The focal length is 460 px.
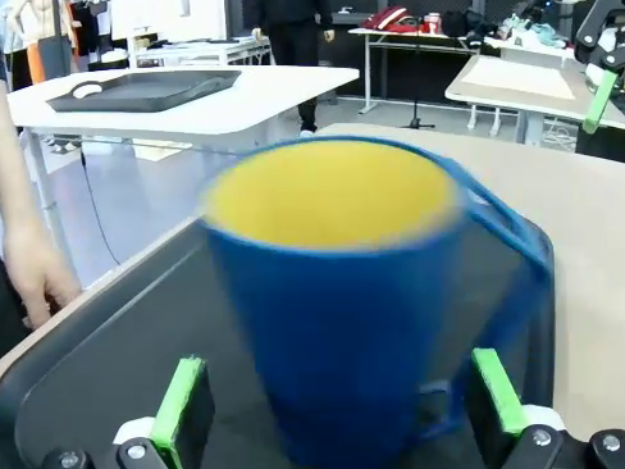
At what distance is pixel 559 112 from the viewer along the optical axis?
121.8cm

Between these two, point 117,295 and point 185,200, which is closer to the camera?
point 117,295

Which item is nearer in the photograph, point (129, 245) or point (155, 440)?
point (155, 440)

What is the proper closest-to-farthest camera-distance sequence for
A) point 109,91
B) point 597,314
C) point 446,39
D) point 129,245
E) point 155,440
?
point 155,440
point 597,314
point 109,91
point 129,245
point 446,39

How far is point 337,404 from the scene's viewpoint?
0.143 meters

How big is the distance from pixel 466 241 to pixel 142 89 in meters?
0.834

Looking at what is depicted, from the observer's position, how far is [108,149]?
345.1 centimetres

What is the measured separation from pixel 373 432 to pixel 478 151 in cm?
45.1

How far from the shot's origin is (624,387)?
20.3 cm

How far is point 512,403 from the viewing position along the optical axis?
0.104 metres

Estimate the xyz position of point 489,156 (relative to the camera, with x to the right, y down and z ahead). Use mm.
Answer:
(208, -92, 514)

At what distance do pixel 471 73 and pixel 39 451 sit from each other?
1.843 m

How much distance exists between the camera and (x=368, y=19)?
412.8cm

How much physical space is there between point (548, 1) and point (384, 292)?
1704 millimetres

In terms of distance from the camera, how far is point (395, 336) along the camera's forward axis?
0.128m

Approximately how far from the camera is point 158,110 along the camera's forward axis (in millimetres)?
795

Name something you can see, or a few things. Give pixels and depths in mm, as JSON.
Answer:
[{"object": "dark blue mug", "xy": [345, 305], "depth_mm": 116}]

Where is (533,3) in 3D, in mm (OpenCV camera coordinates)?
(779, -832, 1382)
